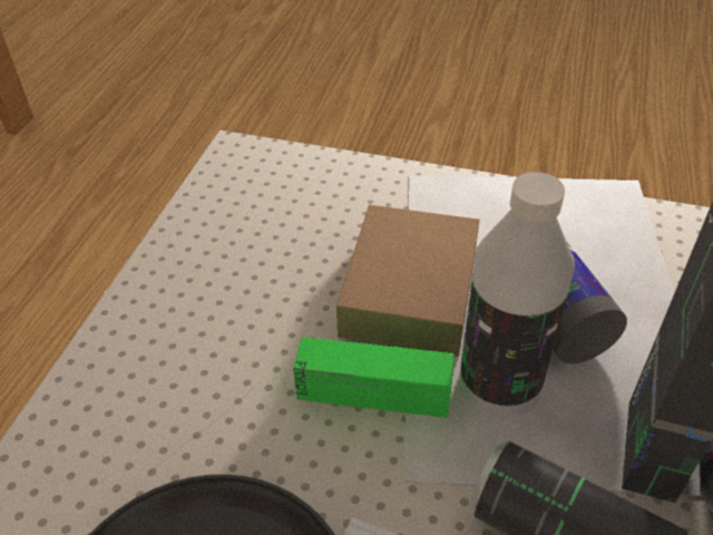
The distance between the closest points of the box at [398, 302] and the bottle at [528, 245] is 0.007 m.
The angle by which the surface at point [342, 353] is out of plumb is 90 deg.
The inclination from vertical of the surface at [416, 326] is 0 deg.
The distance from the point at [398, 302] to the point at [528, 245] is 0.154 m.
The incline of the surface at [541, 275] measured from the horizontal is 65 deg.
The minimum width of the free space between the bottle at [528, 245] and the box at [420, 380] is 0.006 m.
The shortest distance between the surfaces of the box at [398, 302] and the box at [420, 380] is 0.027 m.
